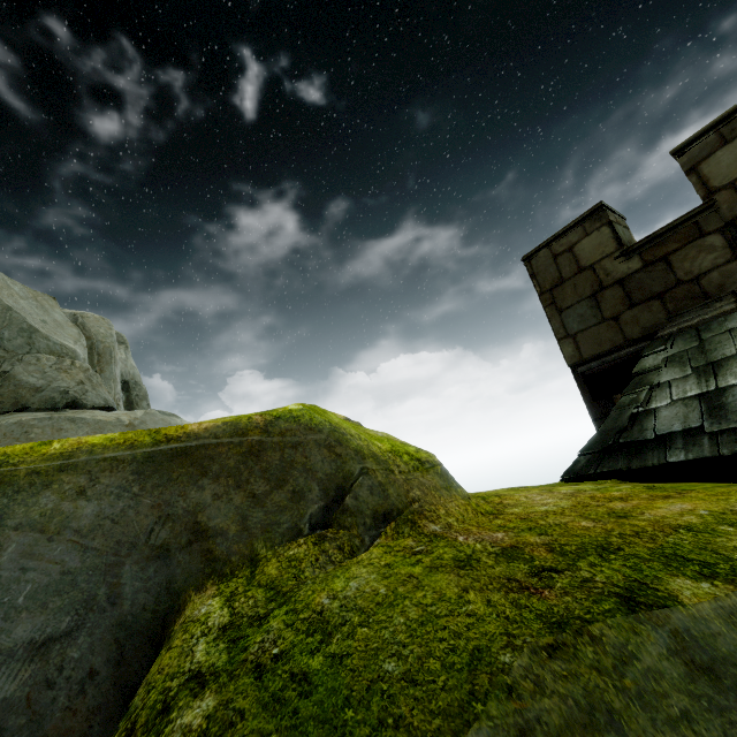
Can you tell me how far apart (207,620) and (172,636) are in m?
0.16

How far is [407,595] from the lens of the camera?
1307 mm

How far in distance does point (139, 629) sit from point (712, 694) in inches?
73.9

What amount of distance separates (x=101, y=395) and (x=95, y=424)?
1044mm

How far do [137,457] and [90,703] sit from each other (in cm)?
92

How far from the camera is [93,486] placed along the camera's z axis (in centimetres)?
169

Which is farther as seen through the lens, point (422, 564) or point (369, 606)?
point (422, 564)

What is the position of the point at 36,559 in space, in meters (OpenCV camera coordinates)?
(-1.36, 0.78, 1.50)

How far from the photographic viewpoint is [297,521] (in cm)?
183

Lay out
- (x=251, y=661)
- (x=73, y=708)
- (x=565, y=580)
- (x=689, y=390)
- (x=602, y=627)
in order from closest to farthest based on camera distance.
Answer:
1. (x=602, y=627)
2. (x=251, y=661)
3. (x=565, y=580)
4. (x=73, y=708)
5. (x=689, y=390)

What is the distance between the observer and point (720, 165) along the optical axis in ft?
13.5

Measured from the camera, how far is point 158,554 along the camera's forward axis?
163 centimetres

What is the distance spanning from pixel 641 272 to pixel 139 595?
595 cm

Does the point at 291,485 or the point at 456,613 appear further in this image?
the point at 291,485

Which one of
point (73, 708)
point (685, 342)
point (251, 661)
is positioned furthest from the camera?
point (685, 342)

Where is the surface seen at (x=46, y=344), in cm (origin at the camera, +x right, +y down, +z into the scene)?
(-650, -48, 745)

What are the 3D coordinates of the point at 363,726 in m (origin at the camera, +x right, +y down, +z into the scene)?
(-0.01, 0.86, 0.88)

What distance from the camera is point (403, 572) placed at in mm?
1459

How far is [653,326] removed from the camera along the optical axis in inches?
185

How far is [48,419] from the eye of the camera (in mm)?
6152

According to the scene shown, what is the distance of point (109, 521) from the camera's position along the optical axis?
164 centimetres

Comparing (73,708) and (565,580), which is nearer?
(565,580)

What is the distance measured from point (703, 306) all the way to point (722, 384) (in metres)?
1.15
